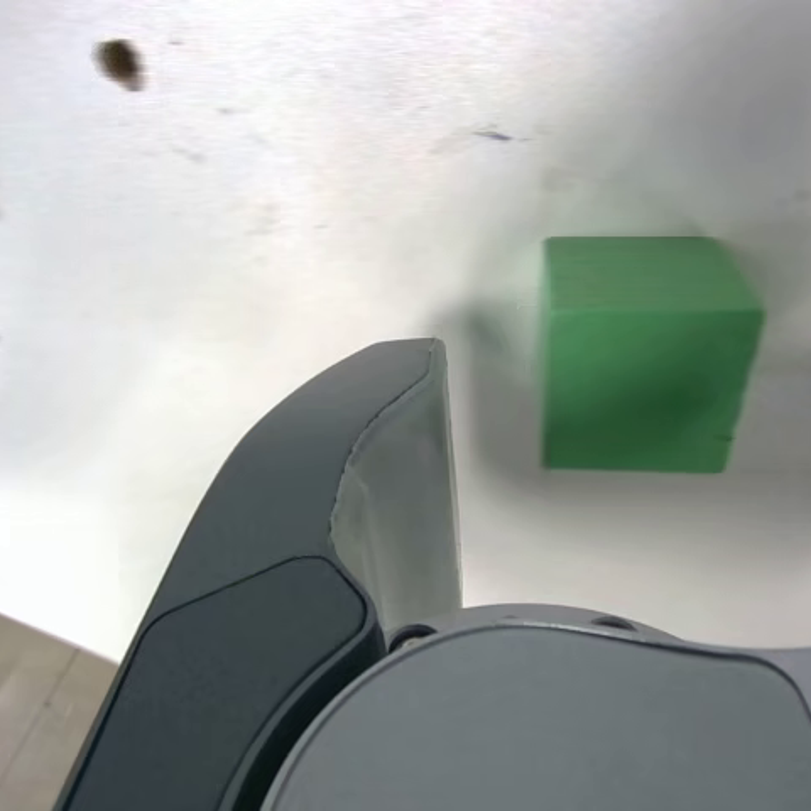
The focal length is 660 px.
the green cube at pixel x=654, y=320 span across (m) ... 0.04
